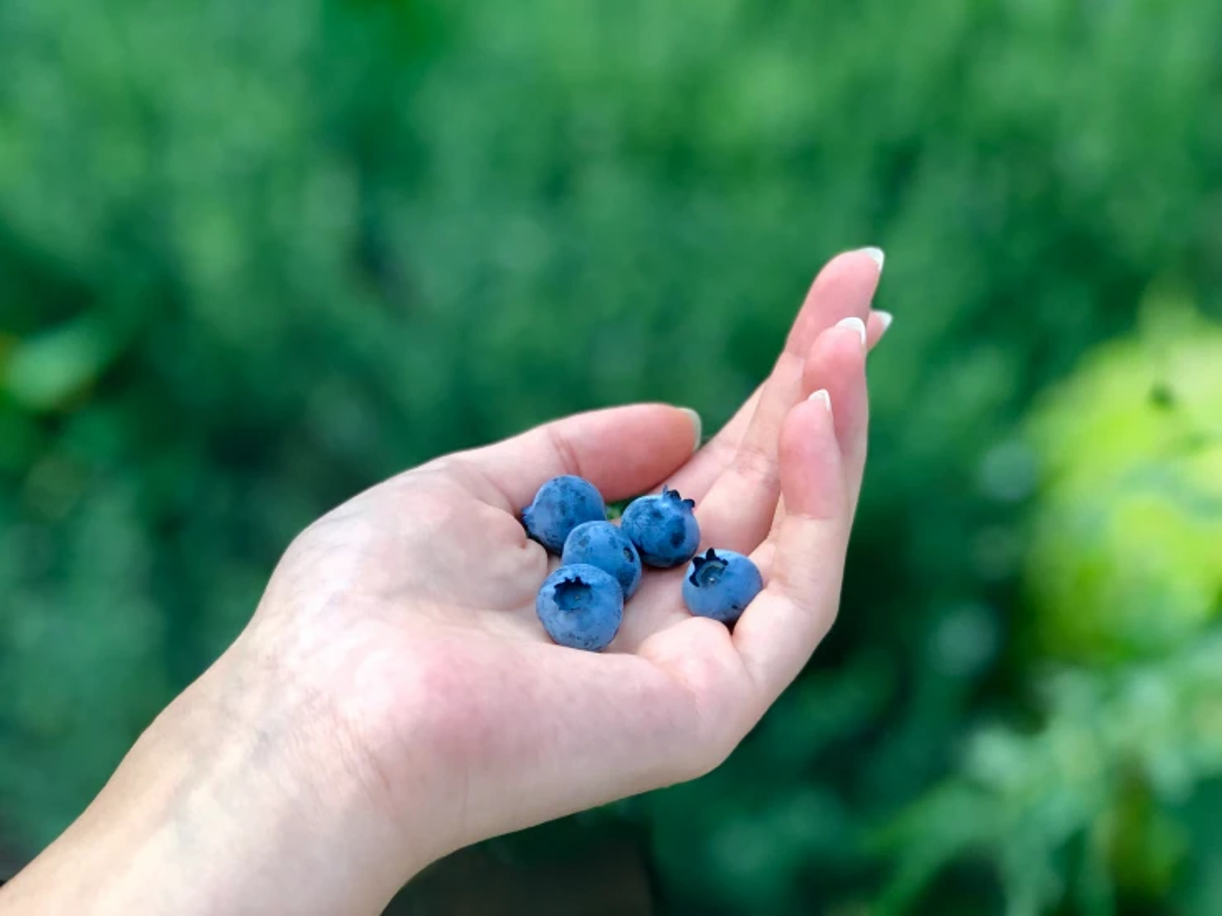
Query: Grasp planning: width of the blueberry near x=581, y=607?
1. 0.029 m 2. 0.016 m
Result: 2
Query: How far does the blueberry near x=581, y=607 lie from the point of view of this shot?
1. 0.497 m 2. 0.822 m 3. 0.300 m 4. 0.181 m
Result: 3
